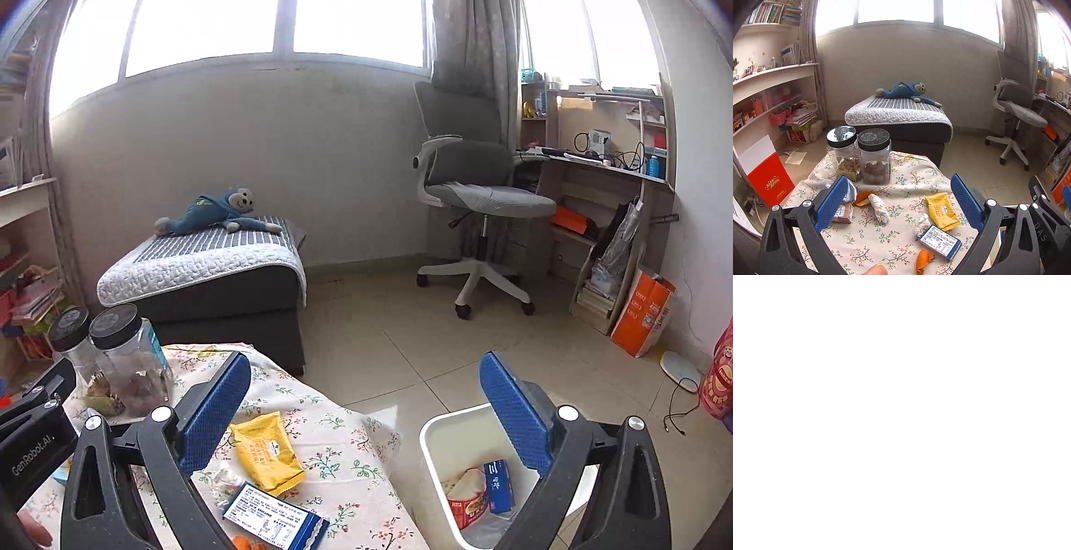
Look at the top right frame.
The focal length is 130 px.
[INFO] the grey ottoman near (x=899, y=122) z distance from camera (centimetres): 61
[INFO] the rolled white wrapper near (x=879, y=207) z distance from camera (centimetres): 30
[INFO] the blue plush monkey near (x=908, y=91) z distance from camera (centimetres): 86
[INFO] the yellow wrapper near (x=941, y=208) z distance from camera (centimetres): 32
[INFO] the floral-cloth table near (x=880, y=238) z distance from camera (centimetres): 25
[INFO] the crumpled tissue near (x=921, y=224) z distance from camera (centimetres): 26
